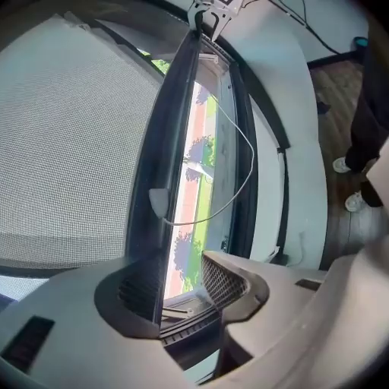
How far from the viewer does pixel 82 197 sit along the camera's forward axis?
22.2 cm

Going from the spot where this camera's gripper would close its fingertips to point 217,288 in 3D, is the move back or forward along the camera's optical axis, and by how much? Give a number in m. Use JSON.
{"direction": "back", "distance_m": 0.026}

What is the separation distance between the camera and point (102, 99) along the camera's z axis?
22.4 centimetres

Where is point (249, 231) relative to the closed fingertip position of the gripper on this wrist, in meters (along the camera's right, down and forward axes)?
(0.115, 0.021, 0.108)

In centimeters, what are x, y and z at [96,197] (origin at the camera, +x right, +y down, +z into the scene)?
(-26.9, 0.8, 25.3)

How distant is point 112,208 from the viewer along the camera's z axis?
293 millimetres

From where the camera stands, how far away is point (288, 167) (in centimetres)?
81.9

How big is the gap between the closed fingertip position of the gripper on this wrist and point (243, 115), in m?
0.318

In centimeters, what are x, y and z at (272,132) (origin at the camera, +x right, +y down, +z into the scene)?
(57.3, -44.4, 70.0)

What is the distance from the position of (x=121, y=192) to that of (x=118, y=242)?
0.164m

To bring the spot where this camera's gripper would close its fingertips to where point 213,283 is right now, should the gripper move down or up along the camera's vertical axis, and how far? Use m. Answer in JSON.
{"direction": "down", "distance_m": 0.029}

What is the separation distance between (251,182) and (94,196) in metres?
0.393

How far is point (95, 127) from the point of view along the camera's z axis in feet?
0.751

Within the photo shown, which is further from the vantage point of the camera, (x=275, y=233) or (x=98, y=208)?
(x=275, y=233)

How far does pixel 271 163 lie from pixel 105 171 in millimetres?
904

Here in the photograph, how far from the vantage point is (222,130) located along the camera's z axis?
0.337 m

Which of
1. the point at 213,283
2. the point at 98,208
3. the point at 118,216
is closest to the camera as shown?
the point at 213,283

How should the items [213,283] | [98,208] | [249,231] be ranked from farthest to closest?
1. [98,208]
2. [249,231]
3. [213,283]

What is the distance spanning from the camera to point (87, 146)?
21.8cm

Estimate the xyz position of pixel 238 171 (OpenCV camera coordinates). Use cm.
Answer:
(9.4, -4.7, 23.5)

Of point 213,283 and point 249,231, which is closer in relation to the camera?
point 213,283

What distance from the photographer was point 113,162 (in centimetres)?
28.7

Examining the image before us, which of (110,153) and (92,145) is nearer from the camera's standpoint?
(92,145)

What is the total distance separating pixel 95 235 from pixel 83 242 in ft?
0.131

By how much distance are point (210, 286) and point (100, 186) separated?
0.345 meters

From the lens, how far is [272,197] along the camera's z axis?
2.205ft

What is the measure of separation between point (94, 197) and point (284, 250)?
3.786ft
